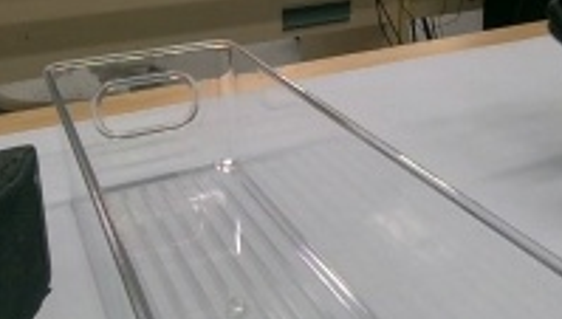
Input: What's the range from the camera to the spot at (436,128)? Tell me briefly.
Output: From the lens, the spot at (436,128) is about 402 mm away.
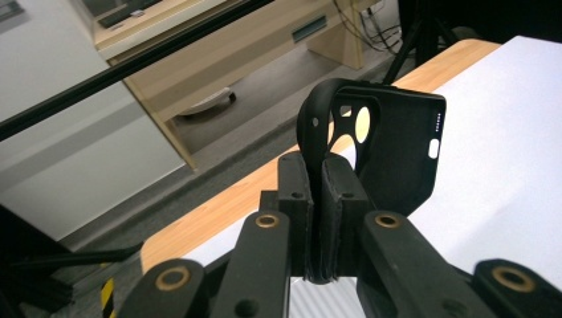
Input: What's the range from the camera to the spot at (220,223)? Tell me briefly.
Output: From the lens, the spot at (220,223) is about 472 mm away.
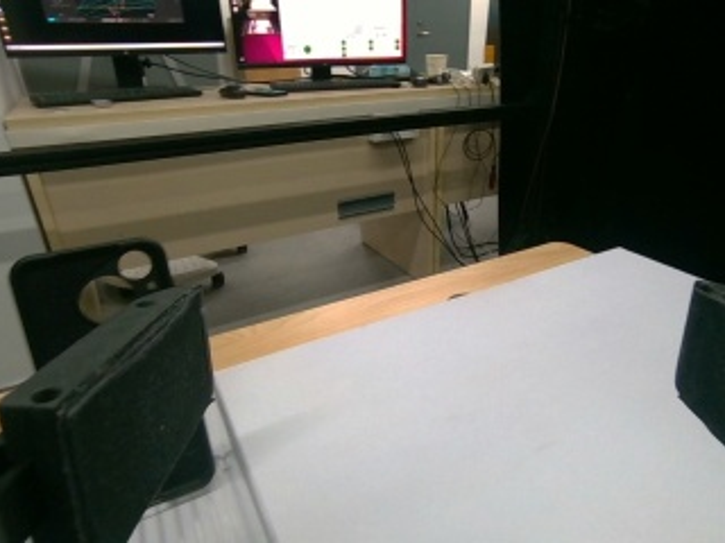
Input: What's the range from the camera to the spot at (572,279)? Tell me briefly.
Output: From the lens, the spot at (572,279) is about 579 mm away.
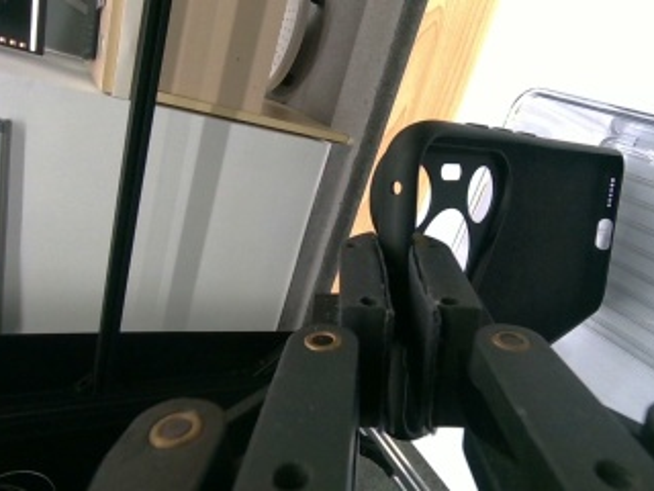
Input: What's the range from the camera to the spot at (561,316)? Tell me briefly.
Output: From the lens, the spot at (561,316) is about 173 mm away.
